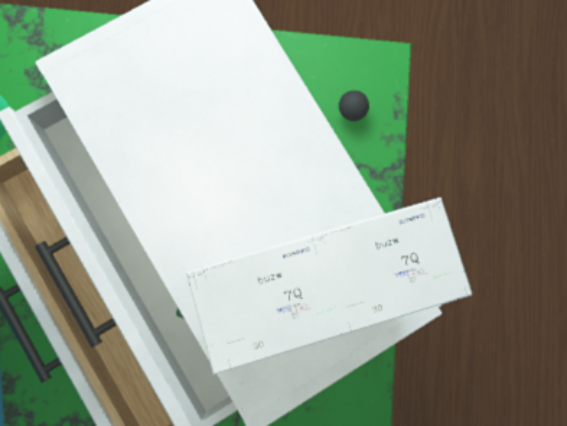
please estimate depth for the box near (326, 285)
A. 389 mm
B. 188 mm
A
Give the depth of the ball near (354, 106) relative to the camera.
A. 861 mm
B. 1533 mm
A
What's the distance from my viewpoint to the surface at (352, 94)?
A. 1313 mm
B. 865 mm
B
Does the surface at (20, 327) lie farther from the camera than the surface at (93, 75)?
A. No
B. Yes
B
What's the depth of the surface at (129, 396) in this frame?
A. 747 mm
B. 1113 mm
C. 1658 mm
A
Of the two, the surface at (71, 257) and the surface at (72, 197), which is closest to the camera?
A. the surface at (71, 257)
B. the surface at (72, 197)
B
